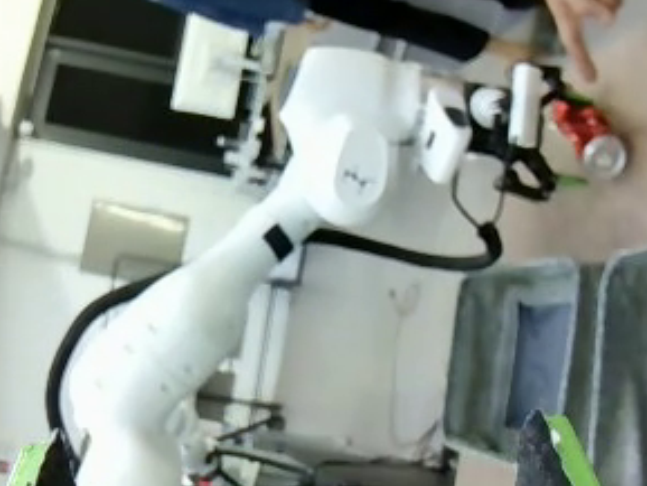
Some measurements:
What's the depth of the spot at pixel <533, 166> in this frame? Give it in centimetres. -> 86.5 centimetres
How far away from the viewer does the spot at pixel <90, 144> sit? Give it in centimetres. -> 608.9 centimetres
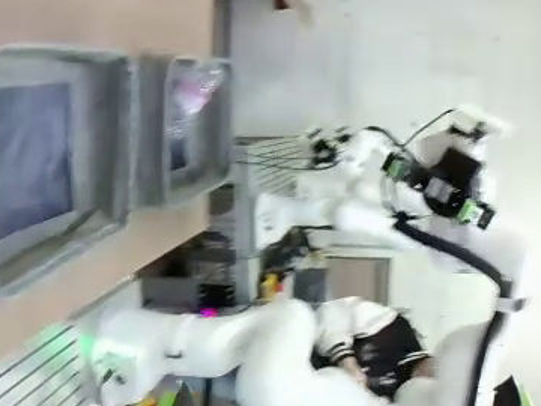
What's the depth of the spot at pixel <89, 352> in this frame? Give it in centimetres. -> 93.6 centimetres
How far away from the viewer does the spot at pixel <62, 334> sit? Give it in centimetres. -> 87.9 centimetres
